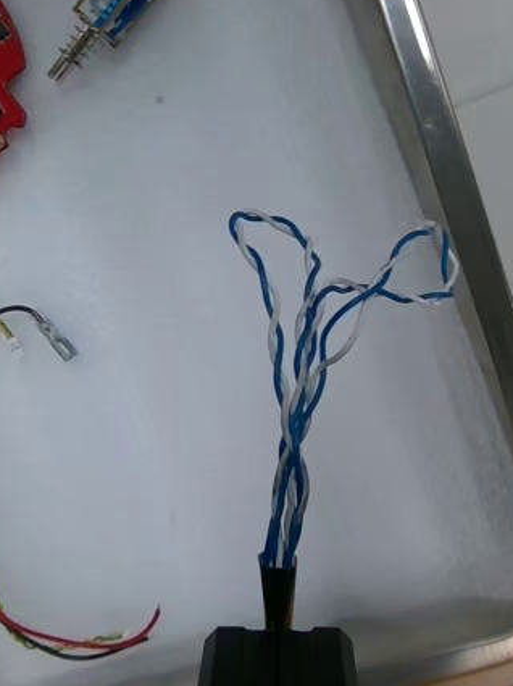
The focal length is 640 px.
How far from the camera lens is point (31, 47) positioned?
23.2 centimetres

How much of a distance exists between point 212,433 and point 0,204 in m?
0.118

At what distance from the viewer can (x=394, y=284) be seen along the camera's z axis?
23.0 centimetres

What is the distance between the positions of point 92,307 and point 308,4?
0.441ft

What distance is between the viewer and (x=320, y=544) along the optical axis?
0.246 meters

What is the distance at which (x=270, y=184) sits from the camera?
0.755 ft

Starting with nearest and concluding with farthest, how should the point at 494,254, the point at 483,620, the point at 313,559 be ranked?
the point at 494,254
the point at 483,620
the point at 313,559

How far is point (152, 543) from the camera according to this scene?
0.254m

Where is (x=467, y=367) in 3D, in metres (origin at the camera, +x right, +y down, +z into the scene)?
(0.077, 0.009, 0.231)

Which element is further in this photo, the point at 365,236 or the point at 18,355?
the point at 18,355

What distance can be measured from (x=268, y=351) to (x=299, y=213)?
2.02 inches

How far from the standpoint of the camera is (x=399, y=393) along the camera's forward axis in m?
0.235

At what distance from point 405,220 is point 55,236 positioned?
5.13 inches

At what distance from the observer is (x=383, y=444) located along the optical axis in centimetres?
23.8

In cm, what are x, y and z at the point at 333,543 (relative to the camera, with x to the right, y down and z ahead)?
(3.0, 7.7, 24.5)

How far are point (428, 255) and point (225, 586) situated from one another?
0.150 metres

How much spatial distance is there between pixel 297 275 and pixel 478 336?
0.069m

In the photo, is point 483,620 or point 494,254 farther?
point 483,620

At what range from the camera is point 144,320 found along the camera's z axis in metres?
0.243

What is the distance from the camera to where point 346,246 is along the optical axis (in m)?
0.230

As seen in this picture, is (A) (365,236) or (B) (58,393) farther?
(B) (58,393)

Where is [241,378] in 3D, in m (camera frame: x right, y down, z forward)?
(-0.006, 0.013, 0.242)

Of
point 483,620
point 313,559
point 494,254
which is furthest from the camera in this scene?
point 313,559
